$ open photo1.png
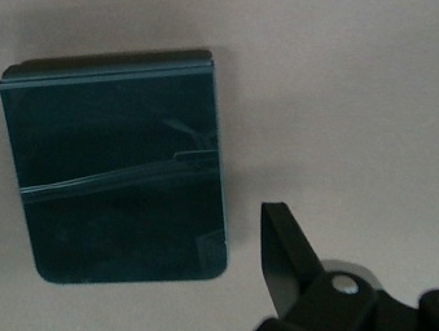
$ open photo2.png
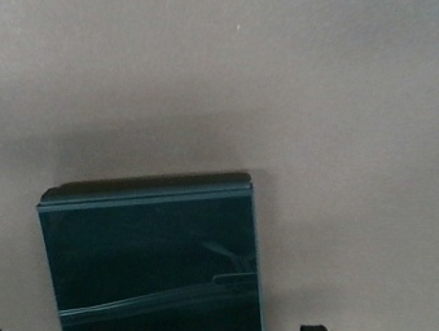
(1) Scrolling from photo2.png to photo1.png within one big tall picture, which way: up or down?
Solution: down
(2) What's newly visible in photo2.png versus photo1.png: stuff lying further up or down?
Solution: up
